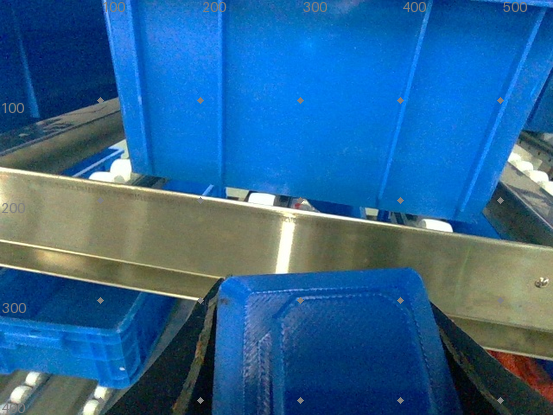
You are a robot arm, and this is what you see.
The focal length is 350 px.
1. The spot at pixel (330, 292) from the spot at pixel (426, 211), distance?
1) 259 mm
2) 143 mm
1) 259 mm
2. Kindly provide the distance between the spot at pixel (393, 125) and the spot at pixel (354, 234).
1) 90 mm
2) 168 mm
1) 90 mm
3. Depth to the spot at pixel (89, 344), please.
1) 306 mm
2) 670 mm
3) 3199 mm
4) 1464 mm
2) 670 mm
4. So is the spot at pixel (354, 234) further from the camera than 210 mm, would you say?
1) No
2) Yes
2) Yes
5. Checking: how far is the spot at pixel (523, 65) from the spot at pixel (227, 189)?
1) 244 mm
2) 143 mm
1) 244 mm
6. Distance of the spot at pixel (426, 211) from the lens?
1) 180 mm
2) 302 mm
2) 302 mm
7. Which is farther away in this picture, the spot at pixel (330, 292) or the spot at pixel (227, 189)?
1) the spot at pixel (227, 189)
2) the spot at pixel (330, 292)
1) the spot at pixel (227, 189)
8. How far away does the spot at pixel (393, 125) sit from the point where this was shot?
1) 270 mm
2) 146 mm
1) 270 mm
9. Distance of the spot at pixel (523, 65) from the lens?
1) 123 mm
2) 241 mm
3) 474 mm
2) 241 mm
